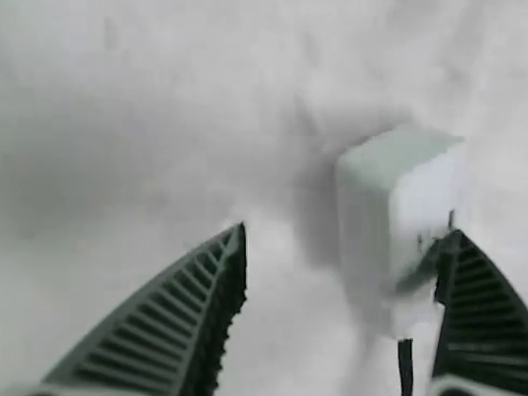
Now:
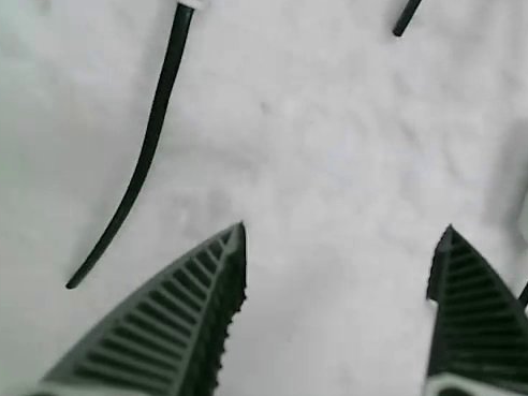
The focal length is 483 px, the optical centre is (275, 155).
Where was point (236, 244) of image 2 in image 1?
on the gripper
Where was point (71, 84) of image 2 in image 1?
out of view
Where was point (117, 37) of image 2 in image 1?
out of view
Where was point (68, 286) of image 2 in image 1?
out of view
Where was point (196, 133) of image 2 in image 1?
out of view
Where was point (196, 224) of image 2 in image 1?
out of view
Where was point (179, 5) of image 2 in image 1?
out of view
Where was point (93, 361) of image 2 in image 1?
on the gripper
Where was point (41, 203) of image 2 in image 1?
out of view
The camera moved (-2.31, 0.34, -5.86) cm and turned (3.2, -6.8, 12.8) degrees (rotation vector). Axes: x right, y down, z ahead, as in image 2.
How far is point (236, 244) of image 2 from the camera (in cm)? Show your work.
Match in image 1: it moves with the camera, so can't triangulate
Depth ≈ 11.3 cm
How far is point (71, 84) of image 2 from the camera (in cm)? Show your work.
Match in image 1: out of view, so can't triangulate
Depth ≈ 16.6 cm
